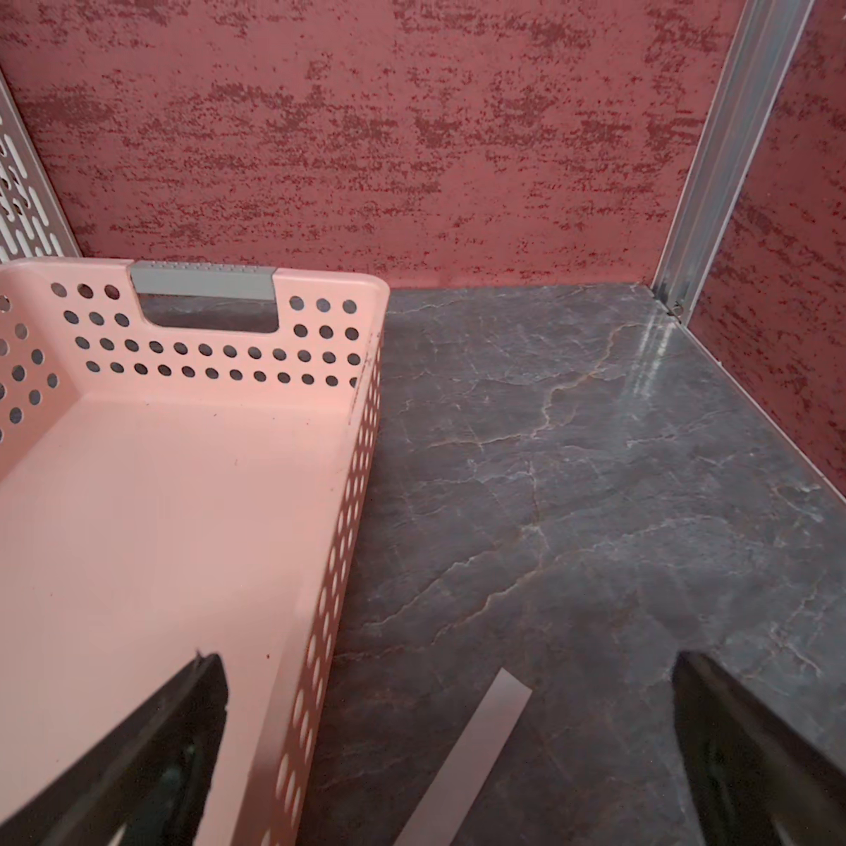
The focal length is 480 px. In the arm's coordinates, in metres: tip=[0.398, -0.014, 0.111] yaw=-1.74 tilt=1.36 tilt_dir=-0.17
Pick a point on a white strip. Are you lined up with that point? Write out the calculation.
White strip: at (476, 746)
Going straight down, the gripper lands at: (452, 833)
Offset right in the image ≈ 0.009 m
Offset up in the image ≈ 0.024 m
Image right, in the arm's axes = (cos(yaw), sin(yaw)) = (cos(-1.74), sin(-1.74)) = (-0.168, -0.986)
Image up, in the arm's axes = (-sin(yaw), cos(yaw)) = (0.986, -0.168)
Move = offset right * image right + offset up * image up = 0.009 * (-0.168, -0.986) + 0.024 * (0.986, -0.168) = (0.022, -0.013) m
New position = tip + move = (0.398, -0.014) + (0.022, -0.013) = (0.420, -0.027) m
Distance to move = sqrt(0.022^2 + (-0.013)^2) = 0.026 m
Lined up (within 0.02 m)? 0.026 >= 0.02, so no
